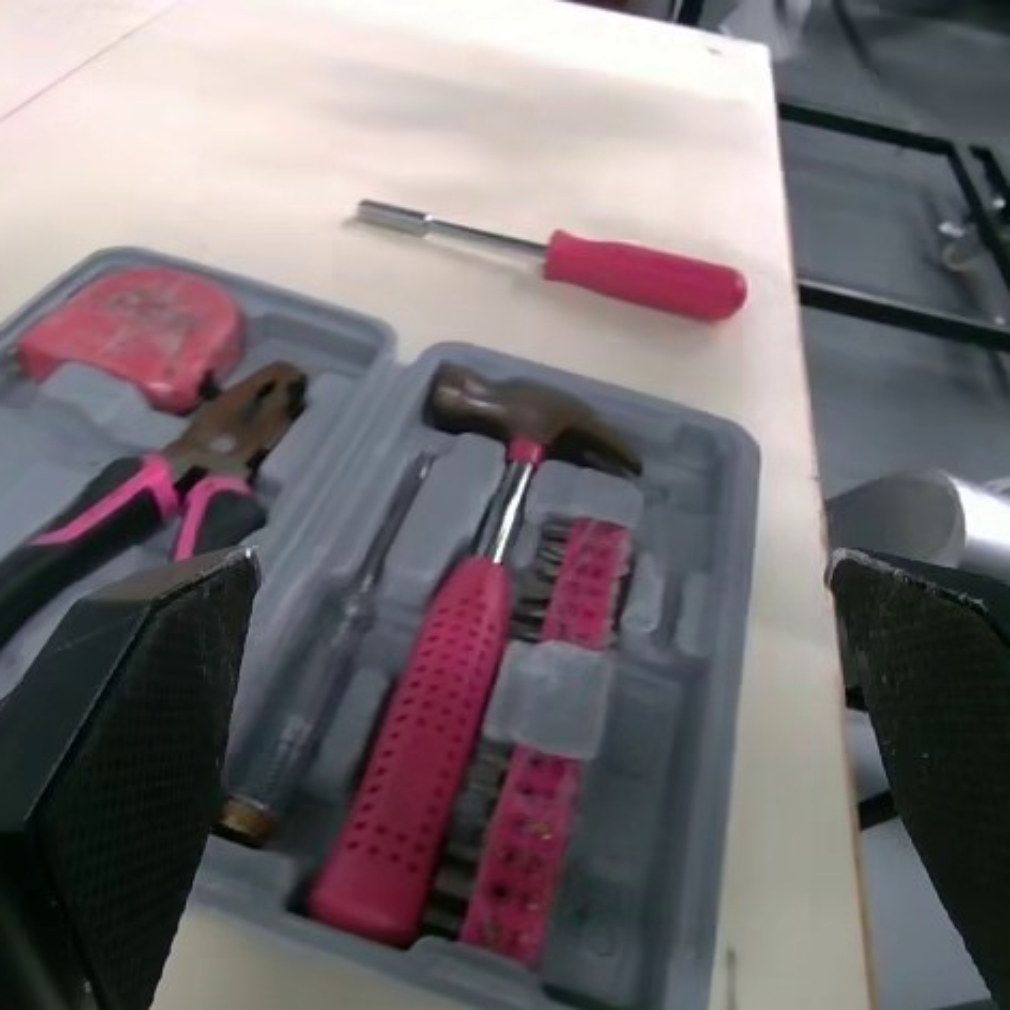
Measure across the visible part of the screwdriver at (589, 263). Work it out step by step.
Actual size ≈ 17.2 cm
Edges: (357, 208), (742, 300)
Size in the image = sqrt((742 - 357)^2 + (300 - 208)^2) = 396 px
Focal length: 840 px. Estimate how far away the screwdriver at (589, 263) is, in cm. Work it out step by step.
Distance = focal length * actual size / size in the image = 840 * 17.2 / 396 = 36.5 cm
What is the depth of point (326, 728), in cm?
20.4
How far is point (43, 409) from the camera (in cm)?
25.7
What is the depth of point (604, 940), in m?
0.177
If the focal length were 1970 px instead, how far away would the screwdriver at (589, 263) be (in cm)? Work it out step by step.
Distance = focal length * actual size / size in the image = 1970 * 17.2 / 396 = 85.6 cm
